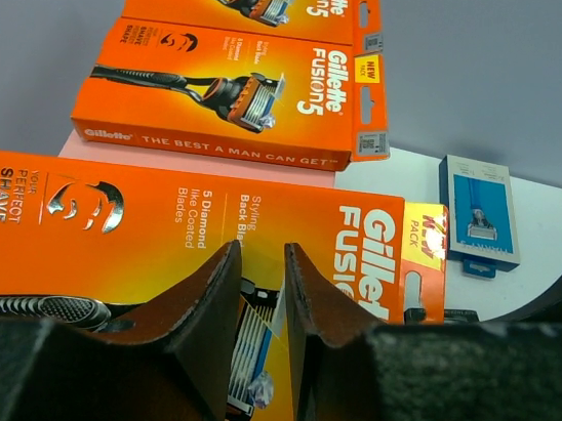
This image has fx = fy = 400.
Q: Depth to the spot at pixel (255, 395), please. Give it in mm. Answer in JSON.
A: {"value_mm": 152}
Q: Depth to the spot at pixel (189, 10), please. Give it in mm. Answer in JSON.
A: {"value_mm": 293}
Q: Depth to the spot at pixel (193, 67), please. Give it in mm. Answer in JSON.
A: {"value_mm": 266}
